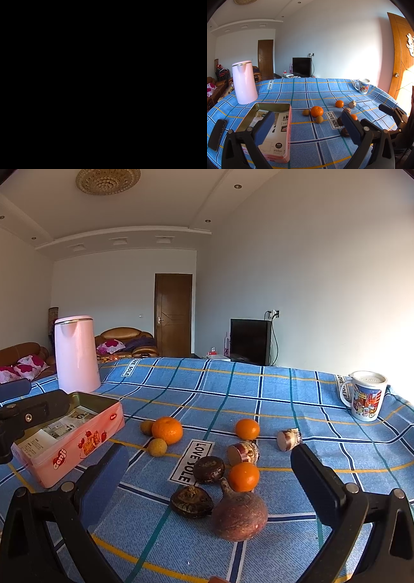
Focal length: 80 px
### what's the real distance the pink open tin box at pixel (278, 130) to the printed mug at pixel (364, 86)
about 0.559 m

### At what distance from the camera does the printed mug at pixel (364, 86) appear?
about 0.472 m

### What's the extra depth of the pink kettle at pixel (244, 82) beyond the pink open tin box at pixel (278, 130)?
about 0.091 m

